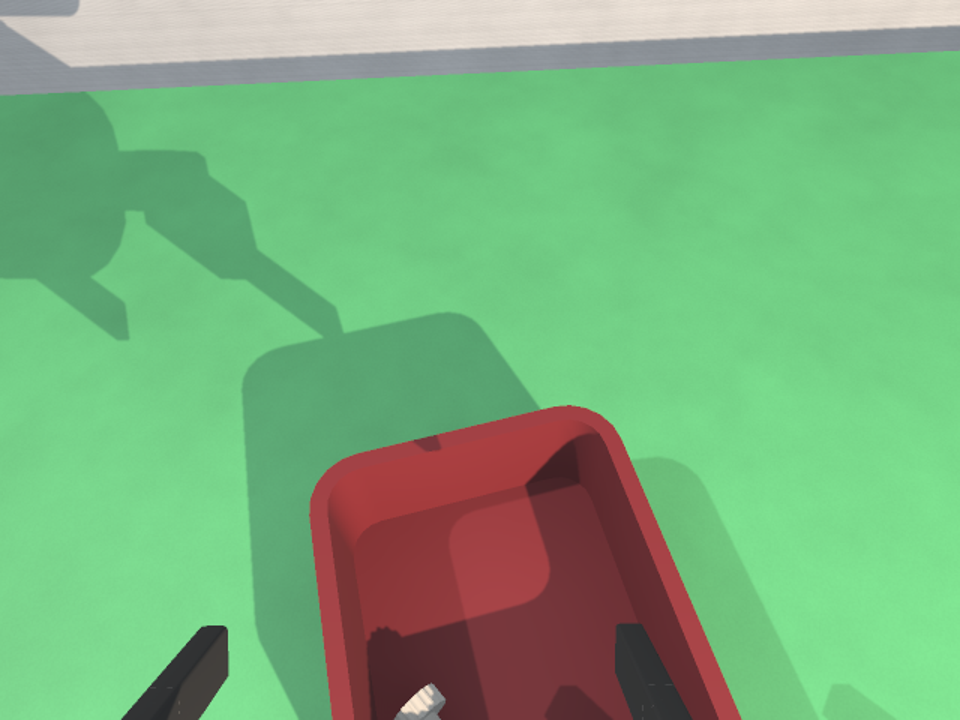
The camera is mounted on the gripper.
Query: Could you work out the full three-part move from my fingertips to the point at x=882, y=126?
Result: right: 0.219m, up: 0.156m, forward: 0.232m
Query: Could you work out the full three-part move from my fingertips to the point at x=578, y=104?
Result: right: 0.066m, up: 0.174m, forward: 0.254m
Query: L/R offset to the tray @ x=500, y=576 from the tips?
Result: right: 0.018m
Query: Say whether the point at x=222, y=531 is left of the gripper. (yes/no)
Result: yes
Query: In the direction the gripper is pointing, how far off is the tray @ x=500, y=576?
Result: 0.090m
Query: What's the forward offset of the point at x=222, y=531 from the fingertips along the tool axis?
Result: 0.106m
